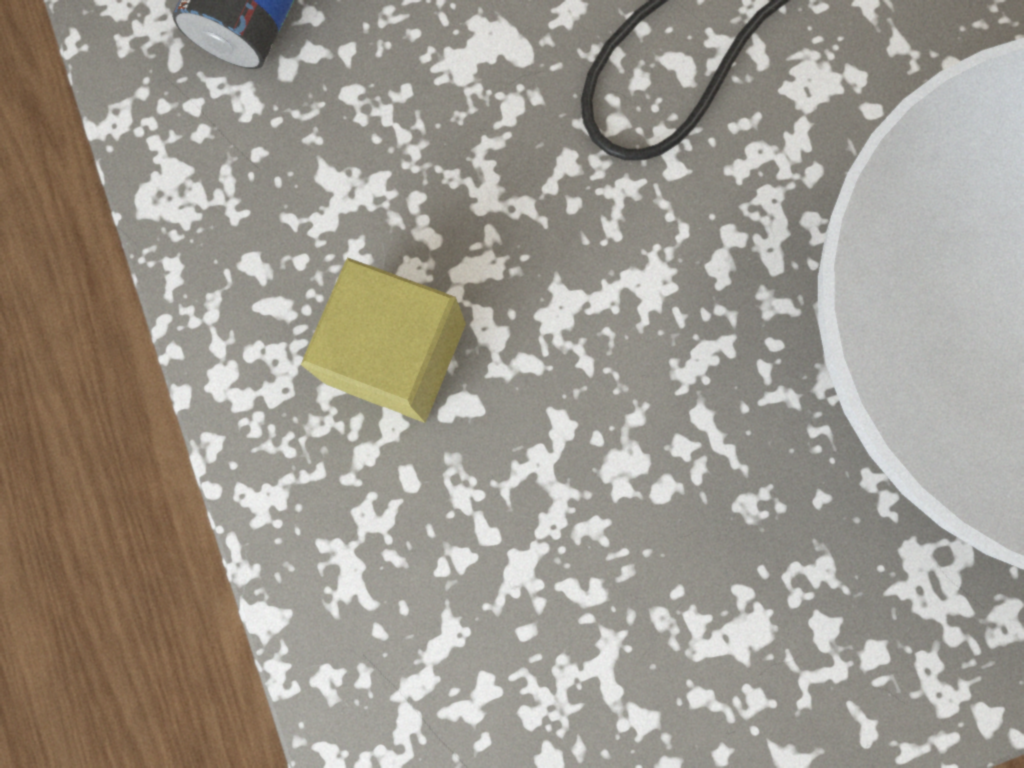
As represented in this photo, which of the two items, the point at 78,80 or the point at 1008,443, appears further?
the point at 78,80

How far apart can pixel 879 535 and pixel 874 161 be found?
0.12 m

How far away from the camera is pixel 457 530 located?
31.3cm

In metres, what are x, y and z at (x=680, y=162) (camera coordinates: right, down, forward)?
(0.058, -0.077, 0.333)

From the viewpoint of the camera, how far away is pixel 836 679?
29.9 centimetres

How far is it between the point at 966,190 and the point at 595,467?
150 millimetres

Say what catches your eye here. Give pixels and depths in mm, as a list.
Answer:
- cube (385, 339): 289 mm

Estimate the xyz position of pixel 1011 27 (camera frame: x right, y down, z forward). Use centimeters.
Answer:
(17.5, -12.5, 33.7)

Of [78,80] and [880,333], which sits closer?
[880,333]

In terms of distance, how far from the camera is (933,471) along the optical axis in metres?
0.29

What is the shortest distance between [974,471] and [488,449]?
153 millimetres

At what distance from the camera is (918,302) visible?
0.32 m

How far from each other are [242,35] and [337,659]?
0.21 m

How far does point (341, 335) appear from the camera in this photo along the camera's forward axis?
0.29m

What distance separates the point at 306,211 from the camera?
33.6 centimetres

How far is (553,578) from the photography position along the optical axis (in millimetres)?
309

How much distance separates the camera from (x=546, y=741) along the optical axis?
299 mm
